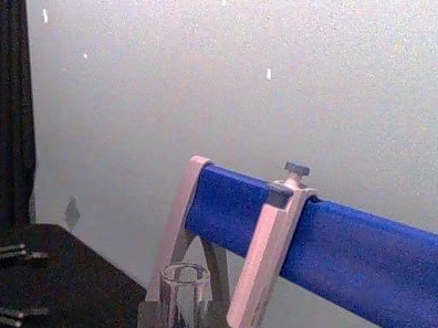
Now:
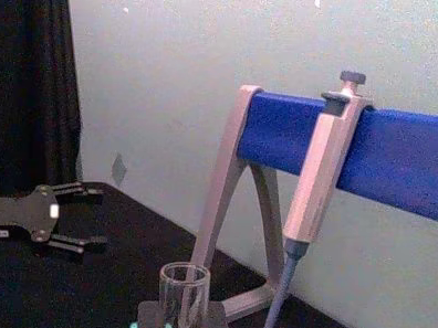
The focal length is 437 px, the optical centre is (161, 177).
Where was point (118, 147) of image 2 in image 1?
[73, 190]
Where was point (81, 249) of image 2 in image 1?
[19, 322]
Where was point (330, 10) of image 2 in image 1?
[280, 84]
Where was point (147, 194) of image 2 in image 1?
[100, 242]
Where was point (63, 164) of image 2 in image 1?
[15, 205]
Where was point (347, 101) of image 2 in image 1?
[291, 194]
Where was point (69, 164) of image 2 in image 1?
[21, 204]
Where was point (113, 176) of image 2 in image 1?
[66, 219]
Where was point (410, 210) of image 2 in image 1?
[349, 307]
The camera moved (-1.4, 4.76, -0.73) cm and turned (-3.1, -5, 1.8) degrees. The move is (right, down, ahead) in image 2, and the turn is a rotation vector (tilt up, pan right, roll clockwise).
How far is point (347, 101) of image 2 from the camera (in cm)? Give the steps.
Same point in image 1: (291, 194)
Lens distortion: small
Corrected for the turn = (291, 194) rotated by (3.1, 5, -1.8) degrees = (334, 166)
Disparity in y = 166 - 101 = 65 px
Pixels from centre = 166 - 177 = -11 px
Depth = (focal length * move down - pixels from centre * move ahead) / disparity = (437 * 4.76 - (-11) * (-0.73)) / 65 = (2080.12 - 8.03) / 65 = 2072.09 / 65 = 31.9 cm
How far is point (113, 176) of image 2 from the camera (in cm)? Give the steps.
Same point in image 1: (66, 219)
Lens distortion: small
Corrected for the turn = (66, 219) rotated by (3.1, 5, -1.8) degrees = (107, 197)
Disparity in y = 197 - 176 = 21 px
Pixels from centre = 197 - 177 = 20 px
Depth = (focal length * move down - pixels from centre * move ahead) / disparity = (437 * 4.76 - 20 * (-0.73)) / 21 = (2080.12 - (-14.6)) / 21 = 2094.72 / 21 = 99.7 cm
